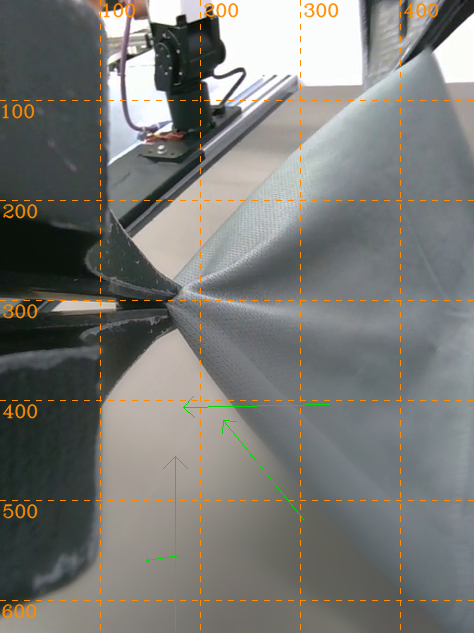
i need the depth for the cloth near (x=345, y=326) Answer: About 6.7 in
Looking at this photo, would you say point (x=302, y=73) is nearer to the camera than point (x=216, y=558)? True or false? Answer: False
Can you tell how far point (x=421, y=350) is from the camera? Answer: About 8.1 in
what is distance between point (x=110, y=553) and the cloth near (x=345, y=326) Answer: About 6.4 in
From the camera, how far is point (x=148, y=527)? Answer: About 7.9 in
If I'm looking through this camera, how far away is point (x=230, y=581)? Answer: About 7.0 in
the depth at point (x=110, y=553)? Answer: About 7.7 in
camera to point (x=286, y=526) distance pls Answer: About 7.5 in
